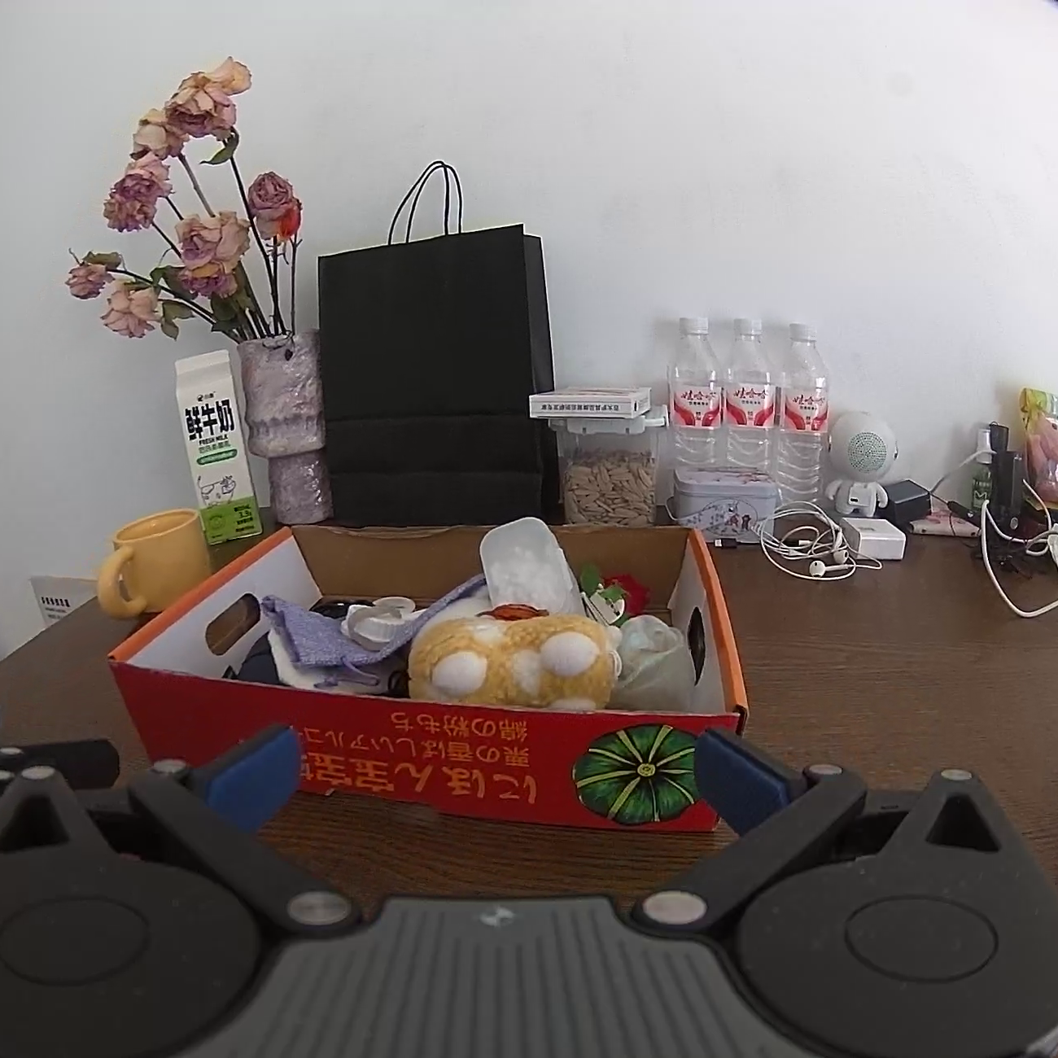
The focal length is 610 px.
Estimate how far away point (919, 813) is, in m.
0.066
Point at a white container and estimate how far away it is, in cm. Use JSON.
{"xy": [726, 504], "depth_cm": 57.2}
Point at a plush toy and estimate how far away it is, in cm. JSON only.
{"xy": [545, 662], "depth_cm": 27.2}
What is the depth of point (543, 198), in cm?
60.4
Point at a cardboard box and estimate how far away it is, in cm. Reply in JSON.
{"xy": [531, 766], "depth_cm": 25.0}
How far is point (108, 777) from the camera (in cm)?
16.4
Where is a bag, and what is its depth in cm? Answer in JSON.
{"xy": [437, 339], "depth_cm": 60.2}
